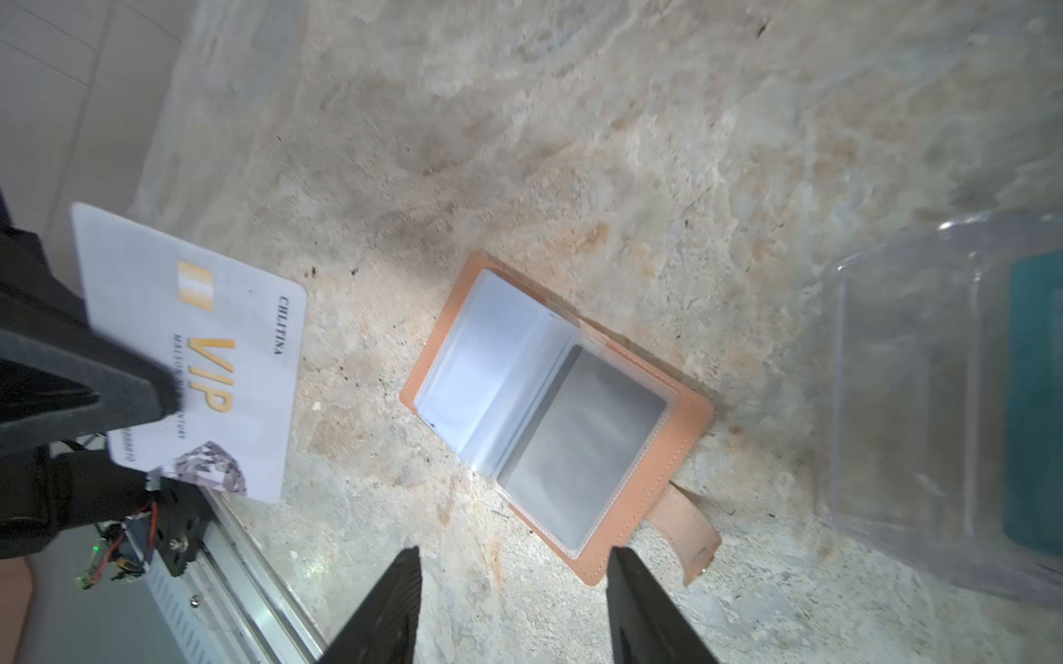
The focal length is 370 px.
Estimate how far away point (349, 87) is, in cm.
31.8
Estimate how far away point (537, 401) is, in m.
0.219
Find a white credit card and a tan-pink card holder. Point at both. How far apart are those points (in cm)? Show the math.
White credit card: pixel (195, 356), depth ≈ 12.4 cm
Tan-pink card holder: pixel (687, 414), depth ≈ 18.3 cm
Offset across the image ≈ 19.3 cm
Depth offset = 18.3 - 12.4 = 5.9 cm
Total distance = √(offset across the image² + depth offset²) = √(19.3² + 5.9²) = 20.2 cm
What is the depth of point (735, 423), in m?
0.179
